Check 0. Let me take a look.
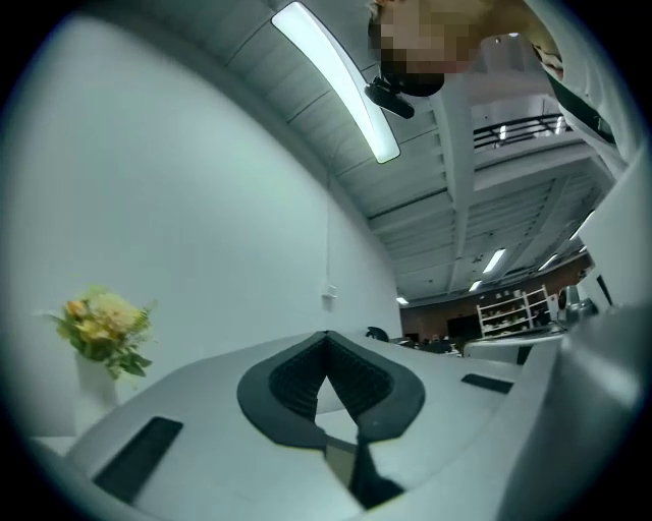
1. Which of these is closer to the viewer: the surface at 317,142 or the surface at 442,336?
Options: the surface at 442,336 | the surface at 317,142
the surface at 317,142
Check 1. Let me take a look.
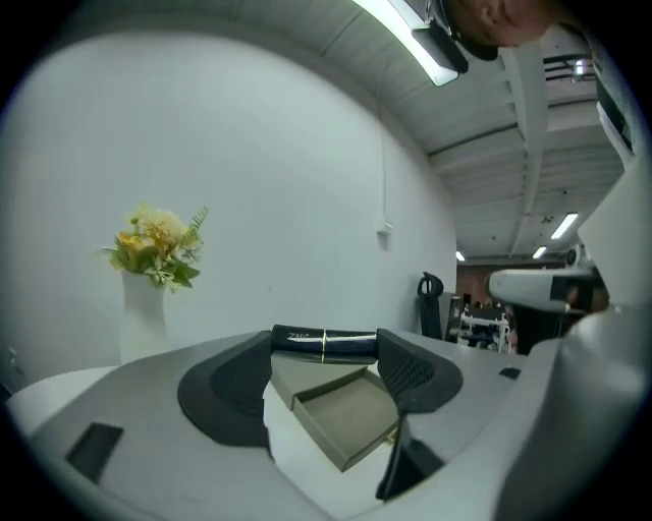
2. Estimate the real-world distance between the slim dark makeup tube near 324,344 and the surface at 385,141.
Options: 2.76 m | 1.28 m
1.28 m
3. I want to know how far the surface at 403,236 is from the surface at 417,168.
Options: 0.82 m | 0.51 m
0.82 m
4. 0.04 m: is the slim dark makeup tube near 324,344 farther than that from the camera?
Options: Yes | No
Yes
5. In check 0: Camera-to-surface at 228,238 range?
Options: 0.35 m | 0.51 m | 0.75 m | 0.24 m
0.51 m
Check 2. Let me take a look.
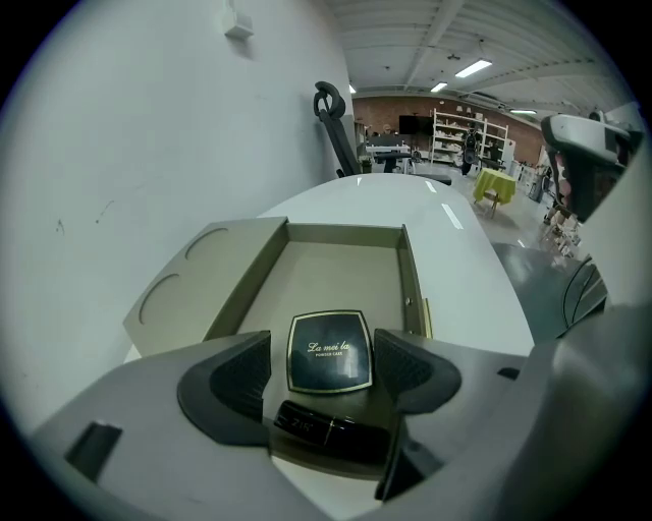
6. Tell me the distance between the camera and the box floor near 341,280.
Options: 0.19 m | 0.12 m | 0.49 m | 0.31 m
0.19 m
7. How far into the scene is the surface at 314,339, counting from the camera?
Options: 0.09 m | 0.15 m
0.09 m
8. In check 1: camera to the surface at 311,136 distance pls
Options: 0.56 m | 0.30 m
0.56 m
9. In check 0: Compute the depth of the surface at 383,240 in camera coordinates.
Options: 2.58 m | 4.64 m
2.58 m
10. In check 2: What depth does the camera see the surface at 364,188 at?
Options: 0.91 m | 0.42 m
0.42 m
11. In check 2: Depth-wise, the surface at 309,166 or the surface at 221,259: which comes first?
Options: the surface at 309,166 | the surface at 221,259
the surface at 221,259
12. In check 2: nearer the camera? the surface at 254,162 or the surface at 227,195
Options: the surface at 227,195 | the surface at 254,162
the surface at 227,195
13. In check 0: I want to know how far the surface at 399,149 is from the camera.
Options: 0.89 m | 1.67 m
0.89 m
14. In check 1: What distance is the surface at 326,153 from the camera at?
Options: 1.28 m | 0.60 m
0.60 m
